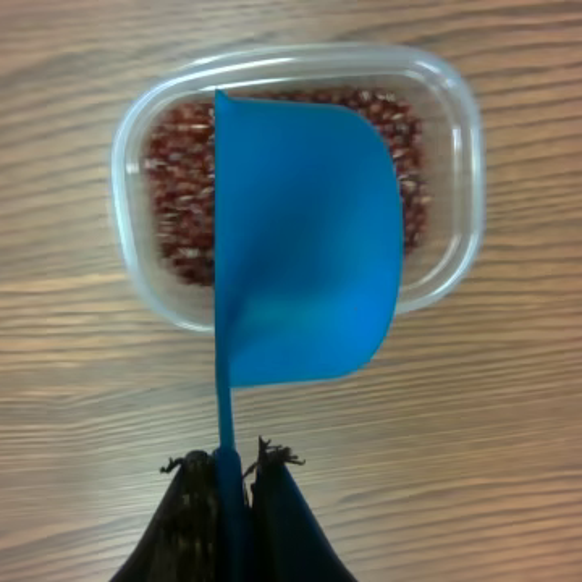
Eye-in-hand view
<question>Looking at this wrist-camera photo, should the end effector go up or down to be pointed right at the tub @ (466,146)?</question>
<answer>up</answer>
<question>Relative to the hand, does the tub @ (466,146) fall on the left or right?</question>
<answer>right</answer>
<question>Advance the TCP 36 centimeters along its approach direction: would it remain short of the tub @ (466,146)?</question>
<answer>no</answer>
